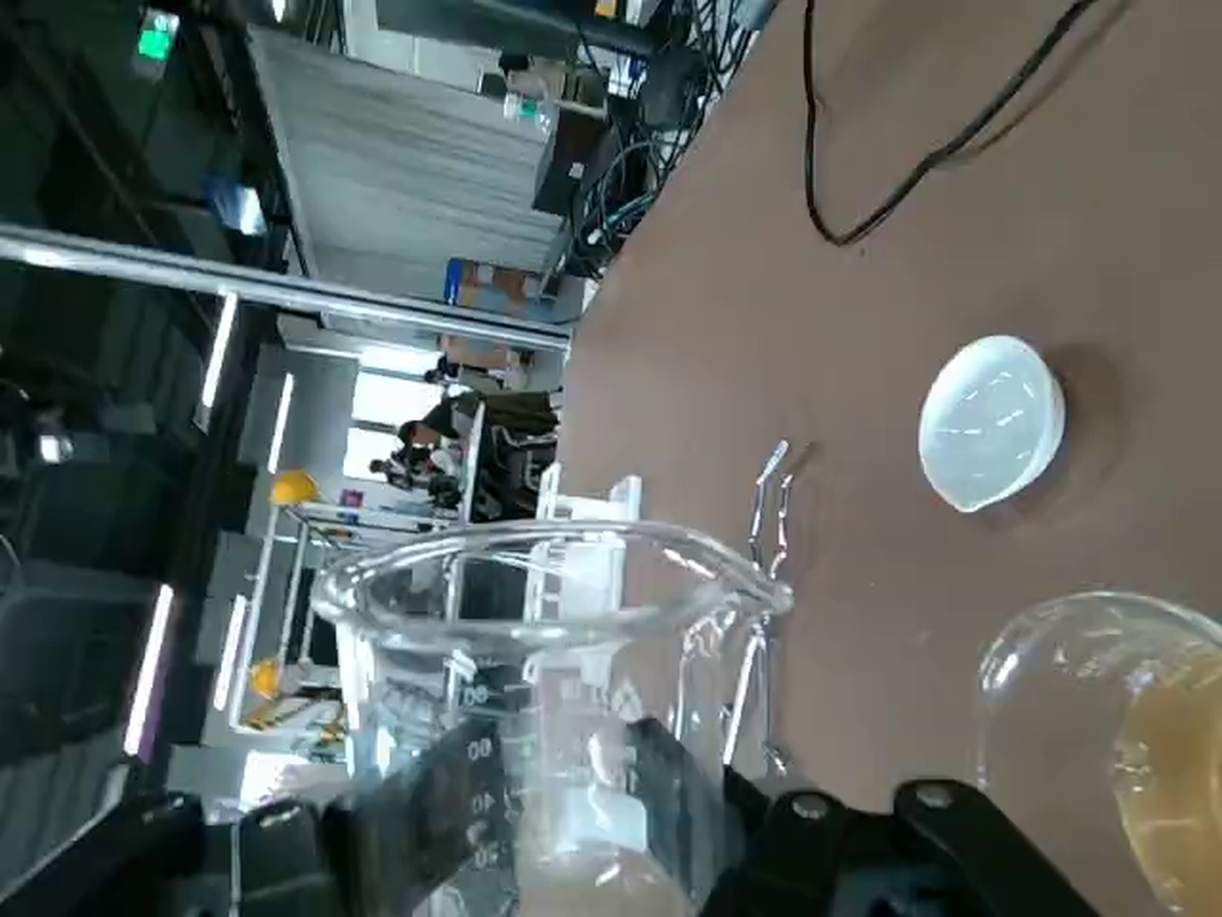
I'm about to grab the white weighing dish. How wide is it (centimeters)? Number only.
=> 6.3
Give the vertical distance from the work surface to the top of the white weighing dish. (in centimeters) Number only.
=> 2.5
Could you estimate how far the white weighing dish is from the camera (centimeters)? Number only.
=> 28.4
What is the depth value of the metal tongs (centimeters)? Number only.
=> 47.2
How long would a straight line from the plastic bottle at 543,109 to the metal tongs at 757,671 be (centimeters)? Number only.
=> 115.0
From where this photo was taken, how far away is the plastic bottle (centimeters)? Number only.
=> 130.8
